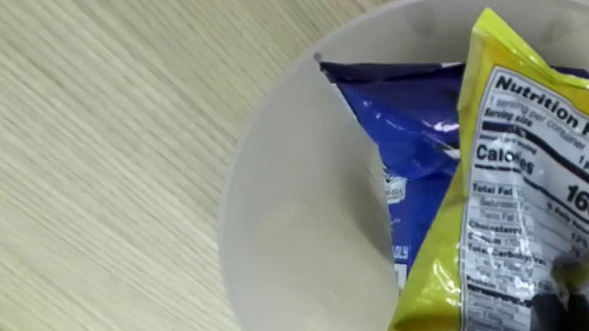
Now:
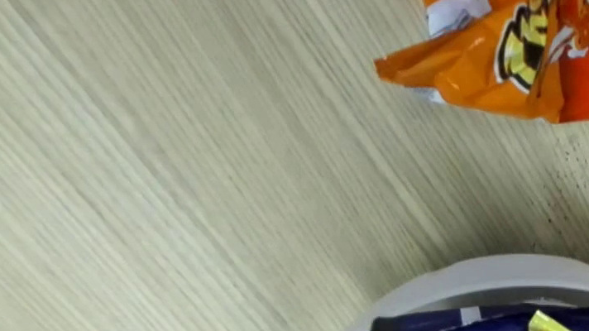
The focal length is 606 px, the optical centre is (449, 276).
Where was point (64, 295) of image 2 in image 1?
[47, 181]
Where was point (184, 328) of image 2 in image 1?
[173, 194]
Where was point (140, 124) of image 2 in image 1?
out of view
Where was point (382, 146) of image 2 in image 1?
out of view
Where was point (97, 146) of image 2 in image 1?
[35, 4]
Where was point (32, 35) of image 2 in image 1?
out of view
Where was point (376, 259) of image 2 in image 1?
hidden
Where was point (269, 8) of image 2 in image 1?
out of view
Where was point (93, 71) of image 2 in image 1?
out of view
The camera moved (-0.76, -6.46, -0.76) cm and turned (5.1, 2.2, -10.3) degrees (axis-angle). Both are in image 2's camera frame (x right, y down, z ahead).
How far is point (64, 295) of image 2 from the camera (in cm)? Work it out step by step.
In image 1: (47, 181)
Lens distortion: small
Without the rotation = (47, 181) rotated by (-5.1, -2.2, 10.3) degrees = (38, 161)
Disparity in y = 161 − 295 = -134 px
Pixels from centre = 161 − 276 = -115 px
Depth = (focal length × move down − pixels from centre × move ahead) / disparity = (606 × (-6.46) − (-115) × (-0.76)) / (-134) = (-3914.76 − 87.4) / (-134) = -4002.16 / (-134) = 29.9 cm
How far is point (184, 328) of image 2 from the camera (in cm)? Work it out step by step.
In image 1: (173, 194)
Lens distortion: small
Without the rotation = (173, 194) rotated by (-5.1, -2.2, 10.3) degrees = (162, 197)
Disparity in y = 197 − 328 = -131 px
Pixels from centre = 197 − 276 = -79 px
Depth = (focal length × move down − pixels from centre × move ahead) / disparity = (606 × (-6.46) − (-79) × (-0.76)) / (-131) = (-3914.76 − 60.04) / (-131) = -3974.8 / (-131) = 30.3 cm
